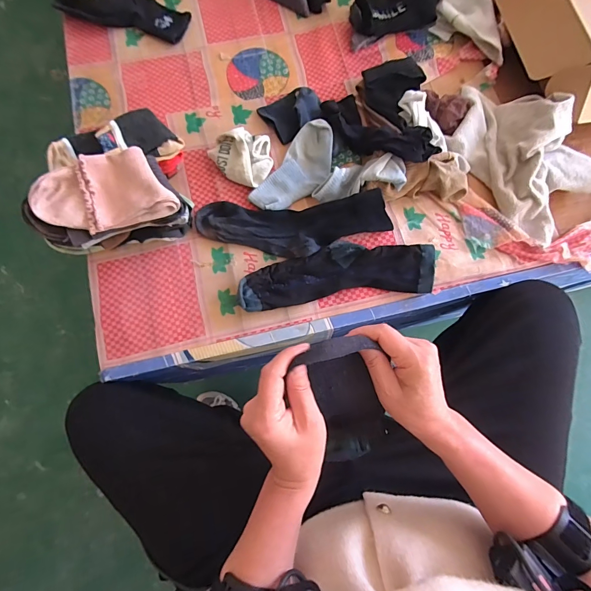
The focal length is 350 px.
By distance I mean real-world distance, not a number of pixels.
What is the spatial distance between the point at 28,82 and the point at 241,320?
1479mm

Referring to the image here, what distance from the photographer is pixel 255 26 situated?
2.149ft

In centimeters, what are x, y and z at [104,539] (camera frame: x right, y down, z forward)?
(-51.6, 65.8, 93.5)

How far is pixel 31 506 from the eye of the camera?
948mm

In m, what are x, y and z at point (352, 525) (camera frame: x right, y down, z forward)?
(0.057, 0.232, 0.350)

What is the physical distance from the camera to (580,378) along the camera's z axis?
104.8cm

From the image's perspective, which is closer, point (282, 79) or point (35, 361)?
point (282, 79)

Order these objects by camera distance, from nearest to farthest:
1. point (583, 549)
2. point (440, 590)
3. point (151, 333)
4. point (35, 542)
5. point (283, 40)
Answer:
point (440, 590) → point (583, 549) → point (151, 333) → point (283, 40) → point (35, 542)

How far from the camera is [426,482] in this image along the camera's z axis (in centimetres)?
41.3

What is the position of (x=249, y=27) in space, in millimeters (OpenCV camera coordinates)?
(-87, -505, 653)

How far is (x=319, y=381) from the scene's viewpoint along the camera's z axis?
1.028 feet

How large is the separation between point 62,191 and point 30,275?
84.9 cm

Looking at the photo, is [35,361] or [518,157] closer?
[518,157]

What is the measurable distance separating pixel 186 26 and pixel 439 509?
85.6 centimetres

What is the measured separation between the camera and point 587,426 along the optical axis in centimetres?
101.4

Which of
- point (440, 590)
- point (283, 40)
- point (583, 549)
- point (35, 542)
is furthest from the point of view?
point (35, 542)

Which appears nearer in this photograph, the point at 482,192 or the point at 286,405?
the point at 286,405

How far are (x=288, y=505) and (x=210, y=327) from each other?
0.932ft

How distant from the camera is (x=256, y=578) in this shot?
287 mm

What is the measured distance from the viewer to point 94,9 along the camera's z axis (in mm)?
637

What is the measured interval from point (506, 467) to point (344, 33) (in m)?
0.726

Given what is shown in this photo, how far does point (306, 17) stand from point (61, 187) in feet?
1.786

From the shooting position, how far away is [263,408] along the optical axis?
0.921 feet
